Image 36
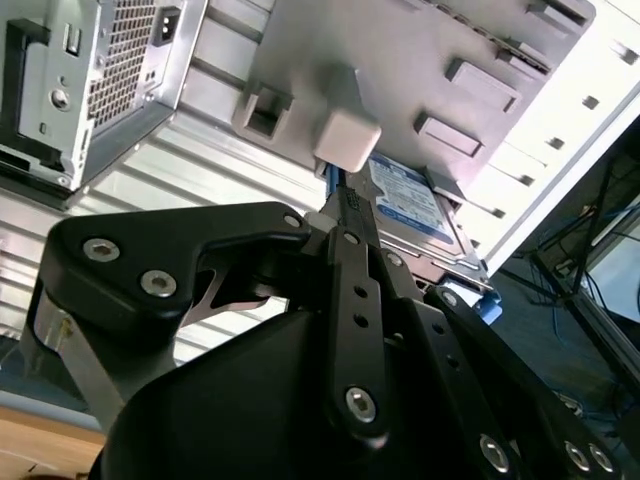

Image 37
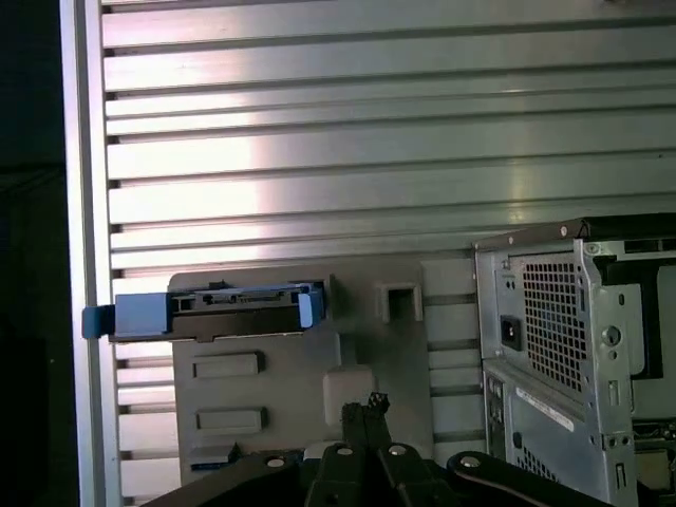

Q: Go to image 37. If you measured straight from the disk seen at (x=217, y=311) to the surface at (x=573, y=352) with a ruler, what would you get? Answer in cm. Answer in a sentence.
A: The real-world distance between the disk seen at (x=217, y=311) and the surface at (x=573, y=352) is approximately 20 centimeters.
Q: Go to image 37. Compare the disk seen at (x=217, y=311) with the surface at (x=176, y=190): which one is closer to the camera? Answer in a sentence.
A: For the disk seen at (x=217, y=311) versus the surface at (x=176, y=190), closer to the camera is the disk seen at (x=217, y=311).
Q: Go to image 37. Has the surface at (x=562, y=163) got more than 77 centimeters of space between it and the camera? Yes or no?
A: no
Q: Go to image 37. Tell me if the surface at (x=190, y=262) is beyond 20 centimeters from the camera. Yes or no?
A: yes
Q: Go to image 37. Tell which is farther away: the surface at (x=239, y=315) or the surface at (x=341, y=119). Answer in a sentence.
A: Between the surface at (x=239, y=315) and the surface at (x=341, y=119), the object deeper in the scene is the surface at (x=341, y=119).
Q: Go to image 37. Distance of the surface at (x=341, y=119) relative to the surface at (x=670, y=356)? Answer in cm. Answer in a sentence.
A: The estimated distance from the surface at (x=341, y=119) to the surface at (x=670, y=356) is 29 centimeters.
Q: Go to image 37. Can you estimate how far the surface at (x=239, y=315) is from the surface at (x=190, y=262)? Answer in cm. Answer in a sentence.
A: From the surface at (x=190, y=262) to the surface at (x=239, y=315) it is 18 centimeters.
